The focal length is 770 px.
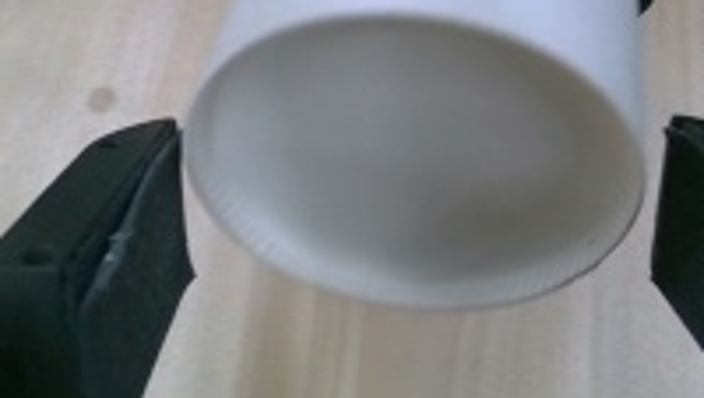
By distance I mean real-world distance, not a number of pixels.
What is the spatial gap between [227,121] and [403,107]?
0.02m

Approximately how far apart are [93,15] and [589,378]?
5.58 inches

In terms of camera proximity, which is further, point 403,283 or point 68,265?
point 403,283

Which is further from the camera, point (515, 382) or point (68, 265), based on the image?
point (515, 382)

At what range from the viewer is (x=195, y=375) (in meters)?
0.16

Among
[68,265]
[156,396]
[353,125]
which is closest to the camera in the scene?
[68,265]

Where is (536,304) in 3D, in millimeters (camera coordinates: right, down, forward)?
(42, 23, 175)

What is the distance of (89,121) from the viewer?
0.17m

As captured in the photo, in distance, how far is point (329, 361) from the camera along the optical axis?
0.548 feet

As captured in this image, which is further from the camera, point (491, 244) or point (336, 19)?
point (491, 244)

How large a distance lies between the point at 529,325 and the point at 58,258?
4.99 inches

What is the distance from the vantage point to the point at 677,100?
19.3 centimetres

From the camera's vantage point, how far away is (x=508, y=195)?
0.306 feet

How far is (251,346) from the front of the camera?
6.53 inches

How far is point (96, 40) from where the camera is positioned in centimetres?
17.9

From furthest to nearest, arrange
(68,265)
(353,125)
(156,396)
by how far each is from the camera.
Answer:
(156,396), (353,125), (68,265)

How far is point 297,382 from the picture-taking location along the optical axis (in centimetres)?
16.5

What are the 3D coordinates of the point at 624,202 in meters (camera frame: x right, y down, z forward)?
(0.031, 0.000, 0.087)

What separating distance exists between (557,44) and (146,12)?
133mm

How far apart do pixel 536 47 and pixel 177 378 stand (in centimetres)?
11.6

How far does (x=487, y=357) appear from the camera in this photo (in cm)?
17.1

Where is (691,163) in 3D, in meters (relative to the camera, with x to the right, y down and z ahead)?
(0.041, -0.004, 0.092)

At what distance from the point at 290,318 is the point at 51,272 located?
0.10 metres
